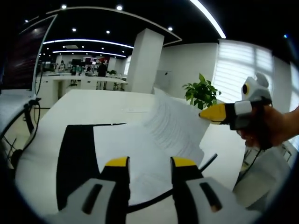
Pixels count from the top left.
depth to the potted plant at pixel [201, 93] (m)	0.82
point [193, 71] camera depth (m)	2.62
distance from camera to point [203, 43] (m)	2.16
